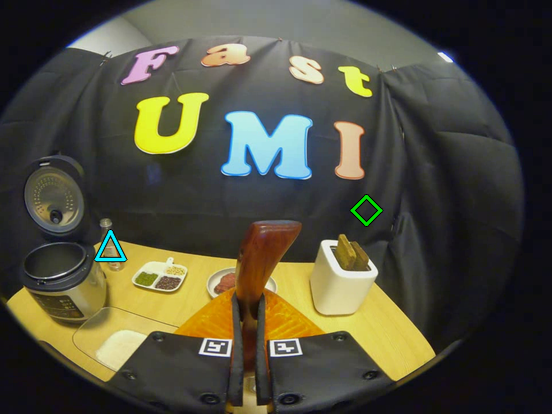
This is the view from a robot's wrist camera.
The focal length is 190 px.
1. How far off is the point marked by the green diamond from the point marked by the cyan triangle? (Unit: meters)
Approximately 1.035 meters.
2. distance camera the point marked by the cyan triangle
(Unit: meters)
Approximately 0.389 meters.
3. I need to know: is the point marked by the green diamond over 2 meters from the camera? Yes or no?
No.
